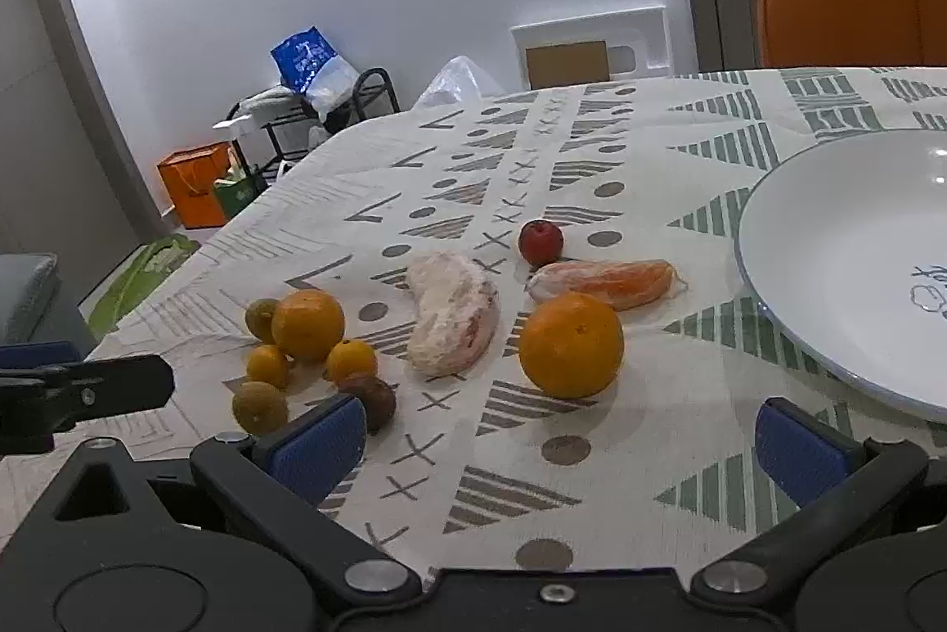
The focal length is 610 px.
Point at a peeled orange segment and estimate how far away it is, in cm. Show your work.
Pixel: (623, 284)
Endpoints: (526, 287), (670, 284)
Size in the image = √((670 - 526)² + (287 - 284)²) = 144 px
Physical size ≈ 7.0 cm
Depth = focal length · physical size / size in the image = 610 · 7.0 / 144 = 29.7 cm
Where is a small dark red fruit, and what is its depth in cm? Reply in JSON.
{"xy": [541, 240], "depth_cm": 32.1}
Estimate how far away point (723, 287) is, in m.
0.28
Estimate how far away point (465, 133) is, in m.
0.52
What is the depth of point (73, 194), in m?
2.03
